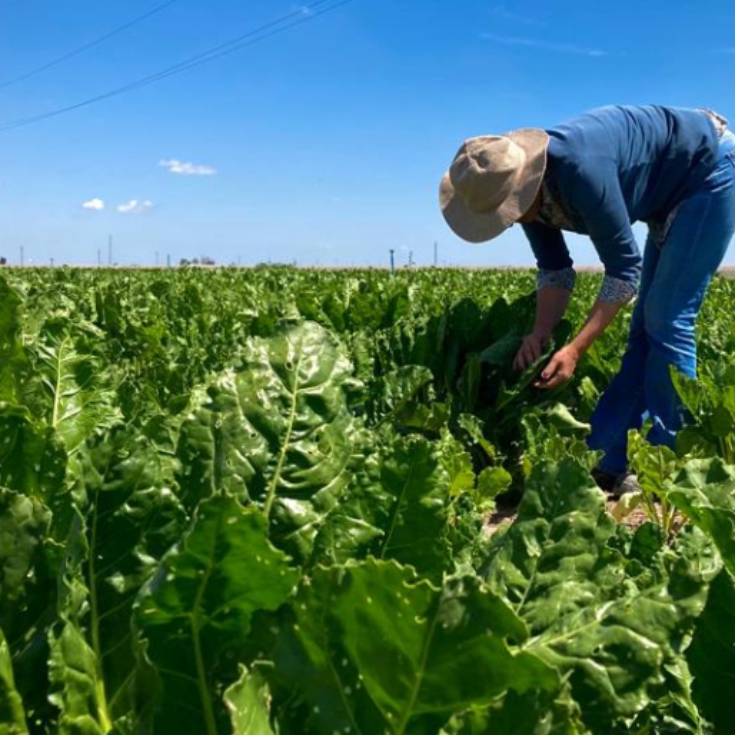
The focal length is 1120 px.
Q1. How much distance separates the camera from the straw hat, in m? Just the number.
A1. 2.74

Q2. How far away from the viewer does the blue long-sleeved shirt sit, in m? Just the number.
A2. 2.88

